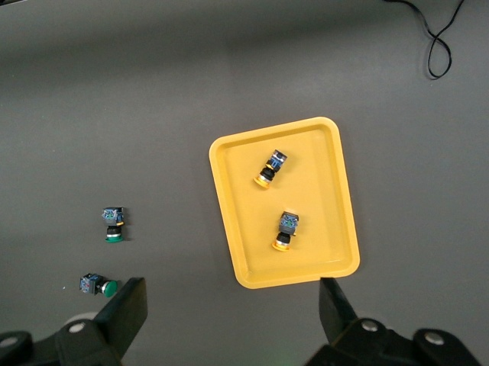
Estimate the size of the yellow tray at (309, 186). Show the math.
Actual size ≈ 33.1 cm
Edges: (270, 126), (301, 281)
Size in the image = √((301 − 270)² + (281 − 126)²) = 158 px
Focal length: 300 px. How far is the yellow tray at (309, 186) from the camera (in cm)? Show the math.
Distance = focal length × actual size / size in the image = 300 × 33.1 / 158 = 62.8 cm
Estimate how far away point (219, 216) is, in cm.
66.2
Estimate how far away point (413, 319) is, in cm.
63.7
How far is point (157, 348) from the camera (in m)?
0.729
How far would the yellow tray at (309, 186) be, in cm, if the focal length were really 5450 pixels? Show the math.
Distance = focal length × actual size / size in the image = 5450 × 33.1 / 158 = 1141.7 cm
